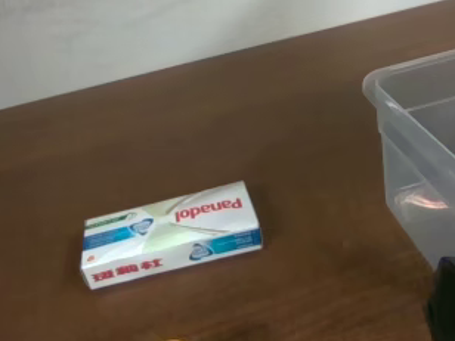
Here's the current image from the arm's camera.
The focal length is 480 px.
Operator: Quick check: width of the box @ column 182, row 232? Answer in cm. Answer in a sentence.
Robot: Side to side, the width of the box @ column 182, row 232 is about 4.8 centimeters.
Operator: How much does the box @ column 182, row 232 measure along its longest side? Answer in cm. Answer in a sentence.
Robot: Based on the photo, the length of the box @ column 182, row 232 is estimated at 12.1 centimeters.
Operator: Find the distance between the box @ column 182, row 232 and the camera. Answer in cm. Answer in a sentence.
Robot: The z-distance from the camera to the box @ column 182, row 232 is 32.6 centimeters.
